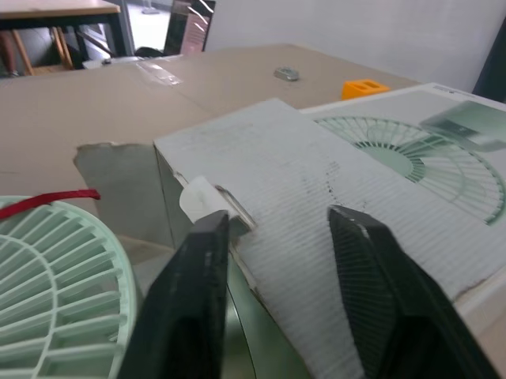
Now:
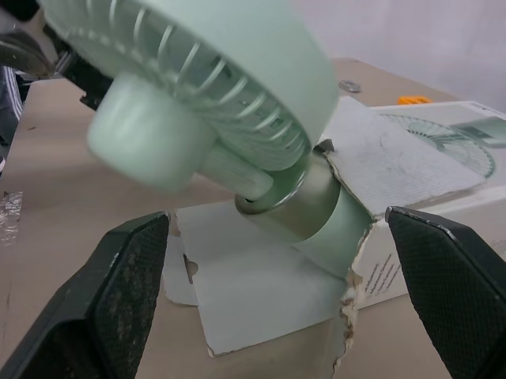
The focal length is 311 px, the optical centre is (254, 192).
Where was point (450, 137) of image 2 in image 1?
[426, 144]
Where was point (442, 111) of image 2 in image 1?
[404, 102]
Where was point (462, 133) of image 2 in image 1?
[438, 132]
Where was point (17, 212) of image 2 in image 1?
out of view
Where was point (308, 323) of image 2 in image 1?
out of view
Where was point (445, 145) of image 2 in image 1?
[424, 160]
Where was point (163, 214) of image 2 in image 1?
on the gripper
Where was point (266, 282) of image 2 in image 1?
out of view
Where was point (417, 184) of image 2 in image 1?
hidden
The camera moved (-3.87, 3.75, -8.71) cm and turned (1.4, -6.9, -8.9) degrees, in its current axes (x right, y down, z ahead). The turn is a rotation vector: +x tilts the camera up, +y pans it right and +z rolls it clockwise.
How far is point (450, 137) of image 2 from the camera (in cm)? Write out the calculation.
Same point in image 1: (426, 144)
Lens distortion: small
With the camera's turn undone = (426, 144) rotated by (-1.4, 6.9, 8.9) degrees = (483, 180)
Disparity in y = 180 - 137 = 43 px
Pixels from centre = 180 - 192 = -12 px
Depth = (focal length * move down - pixels from centre * move ahead) / disparity = (311 * 3.75 - (-12) * (-8.71)) / 43 = (1166.25 - 104.52) / 43 = 1061.73 / 43 = 24.7 cm
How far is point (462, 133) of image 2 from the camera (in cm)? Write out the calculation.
Same point in image 1: (438, 132)
Lens distortion: small
With the camera's turn undone = (438, 132) rotated by (-1.4, 6.9, 8.9) degrees = (499, 170)
Disparity in x = 499 - 462 = 37 px
Pixels from centre = 499 - 254 = 245 px
Depth = (focal length * move right - pixels from centre * move ahead) / disparity = (311 * (-3.87) - 245 * (-8.71)) / 37 = (-1203.57 - (-2133.95)) / 37 = 930.38 / 37 = 25.1 cm
